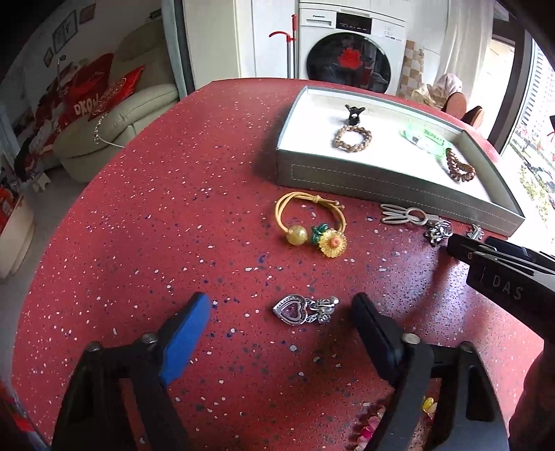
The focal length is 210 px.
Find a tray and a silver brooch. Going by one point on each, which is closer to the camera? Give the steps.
Tray: at (392, 171), depth ≈ 14.2 cm
Silver brooch: at (293, 307), depth ≈ 11.8 cm
Compare the depths: 11.8 < 14.2
Answer: silver brooch
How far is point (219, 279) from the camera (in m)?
0.13
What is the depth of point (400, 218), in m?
0.16
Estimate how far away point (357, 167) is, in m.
0.15
